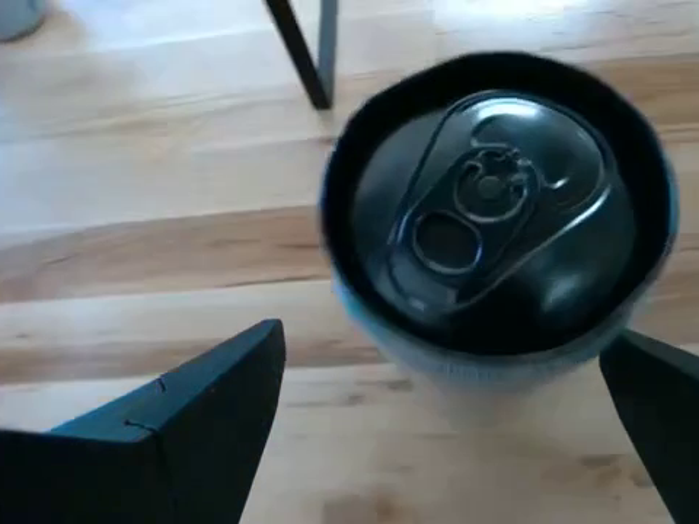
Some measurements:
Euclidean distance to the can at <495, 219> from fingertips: 3 cm
